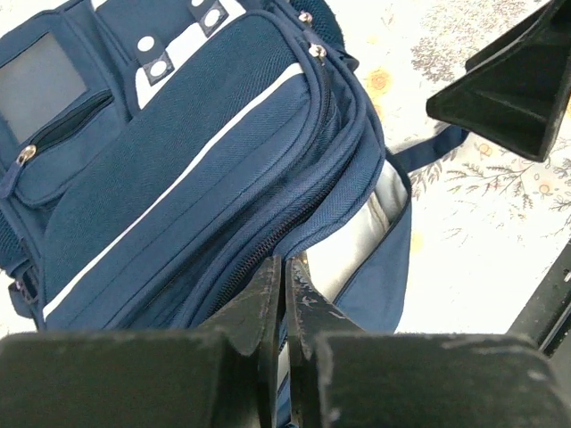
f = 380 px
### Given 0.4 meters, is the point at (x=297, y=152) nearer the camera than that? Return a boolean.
true

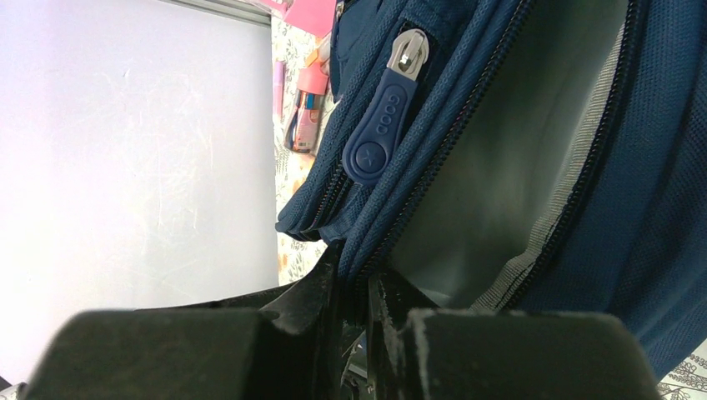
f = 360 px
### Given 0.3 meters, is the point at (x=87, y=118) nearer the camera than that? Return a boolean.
false

